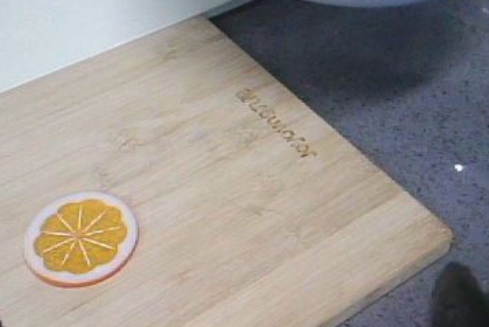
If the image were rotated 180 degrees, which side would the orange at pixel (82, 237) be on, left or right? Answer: right
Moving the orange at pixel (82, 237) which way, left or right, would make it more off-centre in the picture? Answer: left
